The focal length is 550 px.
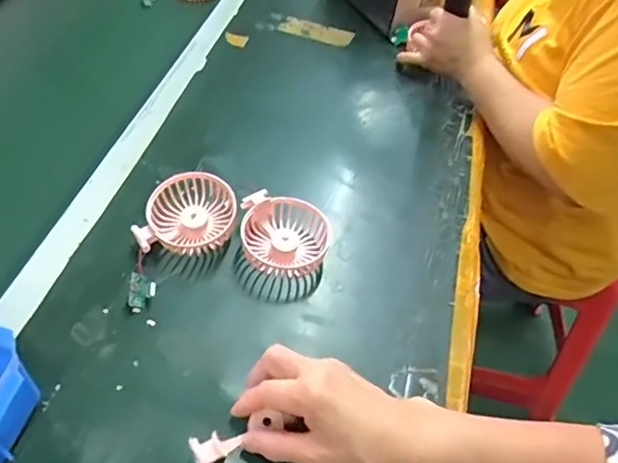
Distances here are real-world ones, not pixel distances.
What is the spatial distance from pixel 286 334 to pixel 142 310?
0.137m

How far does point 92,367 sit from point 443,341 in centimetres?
32.1

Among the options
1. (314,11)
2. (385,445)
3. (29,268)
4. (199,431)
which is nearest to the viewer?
(385,445)

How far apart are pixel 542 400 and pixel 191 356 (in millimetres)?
903

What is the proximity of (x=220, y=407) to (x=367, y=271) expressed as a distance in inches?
7.93

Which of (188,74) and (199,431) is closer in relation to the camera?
(199,431)

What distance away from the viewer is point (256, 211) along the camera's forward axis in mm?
569

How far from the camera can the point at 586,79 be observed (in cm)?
58.5

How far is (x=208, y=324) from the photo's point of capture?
50.8 cm

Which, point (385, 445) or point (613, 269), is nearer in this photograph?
point (385, 445)

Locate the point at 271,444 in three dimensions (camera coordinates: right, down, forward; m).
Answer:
(-0.029, 0.164, 0.422)

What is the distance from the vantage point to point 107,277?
528mm

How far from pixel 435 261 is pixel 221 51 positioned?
471 mm

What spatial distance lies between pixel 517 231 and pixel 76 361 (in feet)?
1.914

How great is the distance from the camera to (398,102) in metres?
0.827

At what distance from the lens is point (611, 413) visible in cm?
157.1

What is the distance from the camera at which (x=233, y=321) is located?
514 mm

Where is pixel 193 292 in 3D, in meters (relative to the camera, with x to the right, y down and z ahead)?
(-0.112, 0.059, 0.526)

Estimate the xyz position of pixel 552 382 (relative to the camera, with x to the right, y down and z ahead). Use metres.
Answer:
(0.480, 0.299, 1.107)

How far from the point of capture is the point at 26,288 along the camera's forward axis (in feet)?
1.715

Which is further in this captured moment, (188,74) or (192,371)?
(188,74)

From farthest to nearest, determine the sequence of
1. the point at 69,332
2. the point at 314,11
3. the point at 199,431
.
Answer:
1. the point at 314,11
2. the point at 69,332
3. the point at 199,431

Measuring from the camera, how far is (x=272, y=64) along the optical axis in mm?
852
